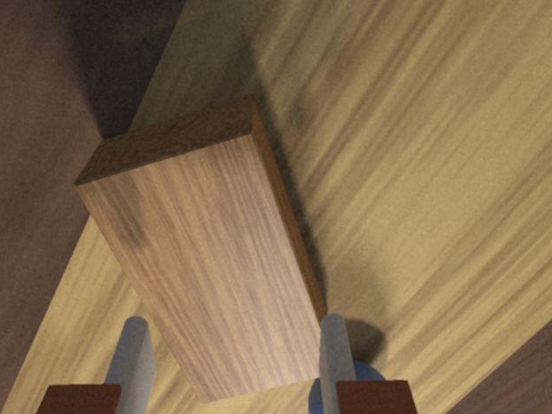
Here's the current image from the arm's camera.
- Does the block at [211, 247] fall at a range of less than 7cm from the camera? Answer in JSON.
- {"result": false}
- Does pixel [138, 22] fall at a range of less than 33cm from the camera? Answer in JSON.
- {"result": true}
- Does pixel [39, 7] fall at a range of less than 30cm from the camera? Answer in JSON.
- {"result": true}
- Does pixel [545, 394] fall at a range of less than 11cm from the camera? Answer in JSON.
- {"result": false}
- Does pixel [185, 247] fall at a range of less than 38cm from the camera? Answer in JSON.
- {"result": true}
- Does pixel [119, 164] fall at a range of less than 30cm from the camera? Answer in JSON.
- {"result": true}
